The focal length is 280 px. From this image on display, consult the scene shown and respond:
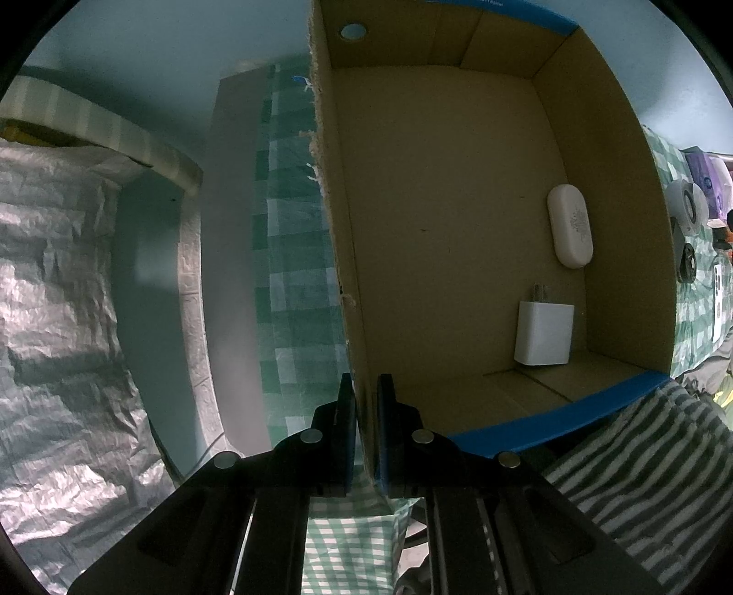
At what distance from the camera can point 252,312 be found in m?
0.213

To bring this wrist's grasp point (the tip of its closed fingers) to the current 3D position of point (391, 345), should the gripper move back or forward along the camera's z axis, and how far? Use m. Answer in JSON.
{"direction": "forward", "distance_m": 0.073}

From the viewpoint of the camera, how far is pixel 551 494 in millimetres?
47

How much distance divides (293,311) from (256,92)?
0.704 ft

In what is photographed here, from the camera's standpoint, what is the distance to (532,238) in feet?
0.652

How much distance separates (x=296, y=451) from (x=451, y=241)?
17.8 centimetres

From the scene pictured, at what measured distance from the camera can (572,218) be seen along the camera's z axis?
17.7cm

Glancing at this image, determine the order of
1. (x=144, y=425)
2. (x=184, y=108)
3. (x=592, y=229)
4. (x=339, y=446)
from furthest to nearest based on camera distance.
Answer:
1. (x=184, y=108)
2. (x=144, y=425)
3. (x=592, y=229)
4. (x=339, y=446)

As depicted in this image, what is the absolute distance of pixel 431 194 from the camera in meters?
0.198

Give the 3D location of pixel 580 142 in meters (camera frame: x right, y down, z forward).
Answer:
(0.190, -0.142, 0.161)

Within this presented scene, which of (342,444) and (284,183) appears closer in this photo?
(342,444)

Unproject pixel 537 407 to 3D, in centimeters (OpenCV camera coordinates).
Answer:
(11.2, 6.7, 14.8)

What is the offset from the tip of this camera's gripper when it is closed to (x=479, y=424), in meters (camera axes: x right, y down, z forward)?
(0.068, 0.036, 0.015)

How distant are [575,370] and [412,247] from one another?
164 mm

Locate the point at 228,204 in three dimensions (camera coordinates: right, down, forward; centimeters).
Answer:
(-11.3, -8.3, 20.7)

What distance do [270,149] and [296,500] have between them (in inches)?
9.45

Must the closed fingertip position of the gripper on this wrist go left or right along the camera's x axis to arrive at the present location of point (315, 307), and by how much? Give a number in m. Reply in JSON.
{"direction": "left", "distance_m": 0.037}

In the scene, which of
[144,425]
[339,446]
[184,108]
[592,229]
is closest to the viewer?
[339,446]

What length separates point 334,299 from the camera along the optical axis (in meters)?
0.213

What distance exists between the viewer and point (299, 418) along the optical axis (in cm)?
22.1

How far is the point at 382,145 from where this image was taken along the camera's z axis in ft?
0.646

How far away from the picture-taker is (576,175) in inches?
7.17

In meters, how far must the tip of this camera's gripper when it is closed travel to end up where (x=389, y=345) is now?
0.076

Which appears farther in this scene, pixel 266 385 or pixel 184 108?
pixel 184 108

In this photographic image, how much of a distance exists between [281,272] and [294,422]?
0.126 m

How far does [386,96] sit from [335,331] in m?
0.203

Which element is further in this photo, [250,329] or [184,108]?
[184,108]
